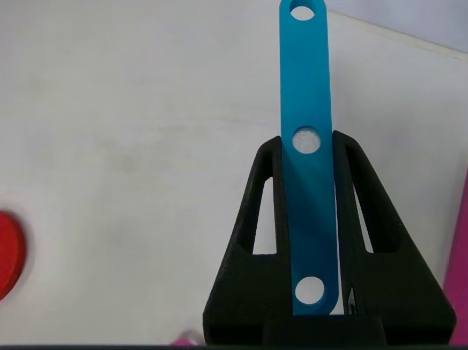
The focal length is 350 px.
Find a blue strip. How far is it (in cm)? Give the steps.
Position in the image: (307, 99)
Opposite edges: (282, 153), (331, 150)
Size in the image = sqrt((331 - 282)^2 + (153 - 150)^2) = 49 px
Real size: about 1.8 cm
Depth = focal length * real size / size in the image = 350 * 1.8 / 49 = 12.9 cm
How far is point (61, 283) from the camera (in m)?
0.22
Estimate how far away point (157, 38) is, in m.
0.27
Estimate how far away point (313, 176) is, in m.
0.12
